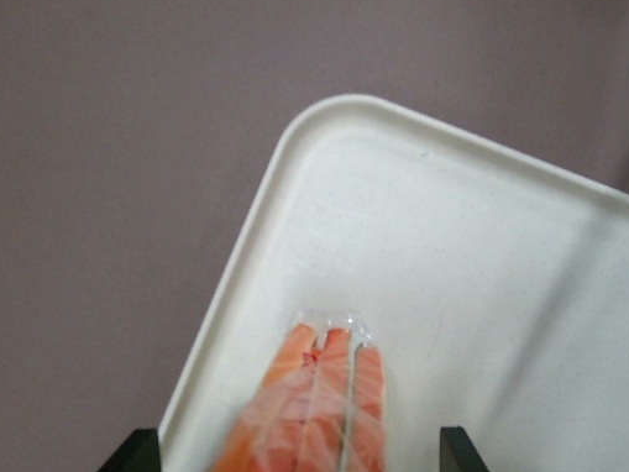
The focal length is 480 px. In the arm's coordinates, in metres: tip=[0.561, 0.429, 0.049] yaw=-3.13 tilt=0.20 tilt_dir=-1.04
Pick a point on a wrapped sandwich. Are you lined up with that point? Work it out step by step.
Wrapped sandwich: at (316, 467)
Spot straight below the gripper: (304, 432)
Error right in the image ≈ 0.005 m
Error up in the image ≈ -0.009 m
Image right, in the arm's axes = (cos(yaw), sin(yaw)) = (cos(-3.13), sin(-3.13)) = (-1.000, -0.012)
Image up, in the arm's axes = (-sin(yaw), cos(yaw)) = (0.012, -1.000)
Move = error right · image right + error up · image up = 0.005 · (-1.000, -0.012) + (-0.009) · (0.012, -1.000) = (-0.005, 0.009) m
Goal = tip + move = (0.561, 0.429) + (-0.005, 0.009) = (0.556, 0.438) m
Distance to move = √((-0.005)² + 0.009²) = 0.010 m
Lined up (within 0.02 m)? 0.010 < 0.02, so yes
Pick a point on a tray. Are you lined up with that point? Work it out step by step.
Tray: at (513, 282)
Spot straight below the gripper: (304, 432)
Error right in the image ≈ 0.082 m
Error up in the image ≈ 0.048 m
Image right, in the arm's axes = (cos(yaw), sin(yaw)) = (cos(-3.13), sin(-3.13)) = (-1.000, -0.012)
Image up, in the arm's axes = (-sin(yaw), cos(yaw)) = (0.012, -1.000)
Move = error right · image right + error up · image up = 0.082 · (-1.000, -0.012) + 0.048 · (0.012, -1.000) = (-0.081, -0.049) m
Goal = tip + move = (0.561, 0.429) + (-0.081, -0.049) = (0.480, 0.380) m
Distance to move = √((-0.081)² + (-0.049)²) = 0.095 m
Lined up (within 0.02 m)? 0.095 ≥ 0.02, so no
